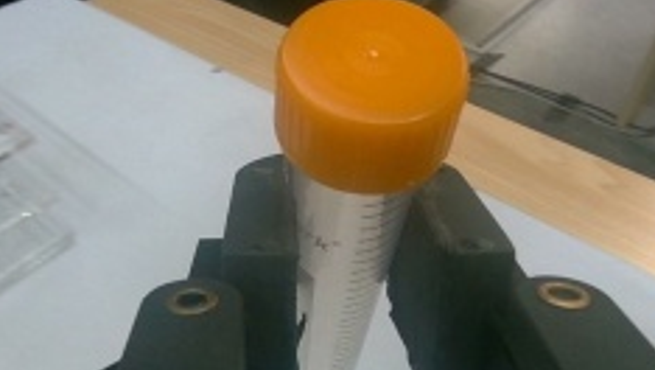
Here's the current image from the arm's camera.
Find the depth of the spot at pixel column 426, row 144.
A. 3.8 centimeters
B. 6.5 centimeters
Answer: B. 6.5 centimeters
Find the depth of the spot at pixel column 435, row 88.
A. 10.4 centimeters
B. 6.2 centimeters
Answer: B. 6.2 centimeters
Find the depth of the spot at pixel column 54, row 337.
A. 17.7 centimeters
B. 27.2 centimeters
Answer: B. 27.2 centimeters
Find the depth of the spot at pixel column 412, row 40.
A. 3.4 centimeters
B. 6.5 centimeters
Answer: B. 6.5 centimeters
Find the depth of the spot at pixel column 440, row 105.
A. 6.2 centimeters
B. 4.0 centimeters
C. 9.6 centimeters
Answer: A. 6.2 centimeters
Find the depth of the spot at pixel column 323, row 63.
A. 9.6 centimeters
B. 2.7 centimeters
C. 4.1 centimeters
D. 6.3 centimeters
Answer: D. 6.3 centimeters
